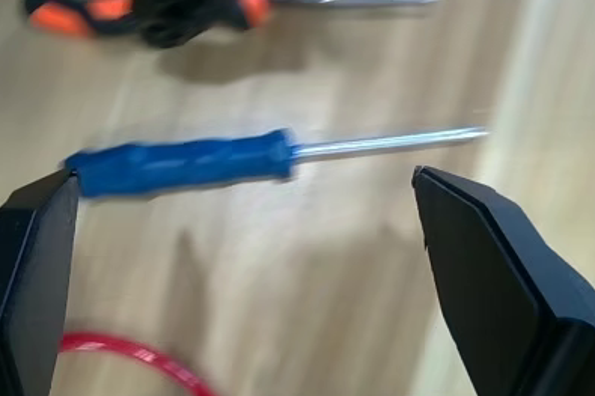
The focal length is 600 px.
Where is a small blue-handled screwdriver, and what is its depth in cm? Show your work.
Location: (130, 170)
Edge pixels: (274, 132), (278, 178)
Size in the image = √((278 - 274)² + (178 - 132)²) = 46 px
Physical size ≈ 1.8 cm
Distance = focal length · physical size / size in the image = 600 · 1.8 / 46 = 23.5 cm
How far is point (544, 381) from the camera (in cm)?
8.5
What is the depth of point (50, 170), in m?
0.25
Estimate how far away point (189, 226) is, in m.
0.23
